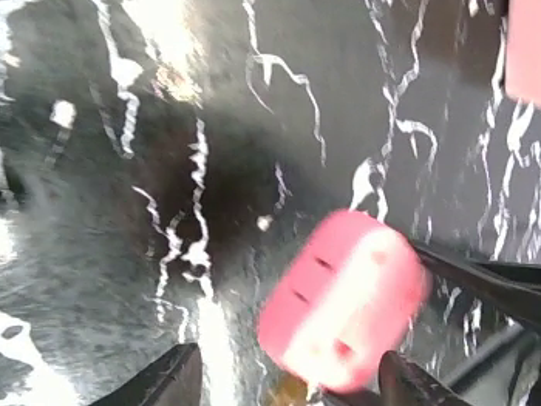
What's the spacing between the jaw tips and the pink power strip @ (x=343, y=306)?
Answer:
I'd put it at 0.051 m.
